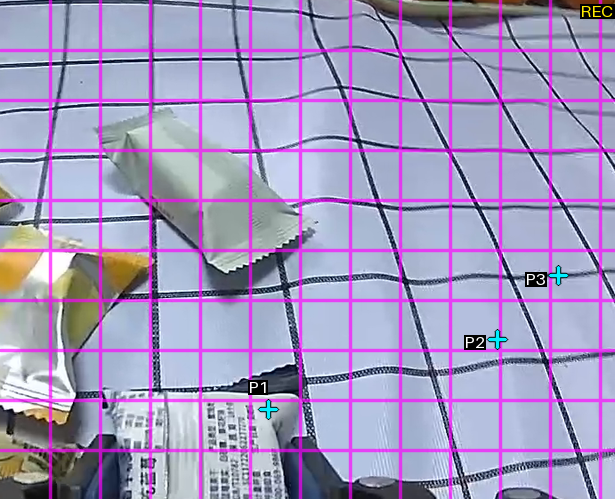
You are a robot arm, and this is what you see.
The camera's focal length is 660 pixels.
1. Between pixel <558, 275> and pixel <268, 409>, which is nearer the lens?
pixel <268, 409>
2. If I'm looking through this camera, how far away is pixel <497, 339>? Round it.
around 21cm
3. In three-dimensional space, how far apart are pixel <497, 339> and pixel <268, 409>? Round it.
around 10cm
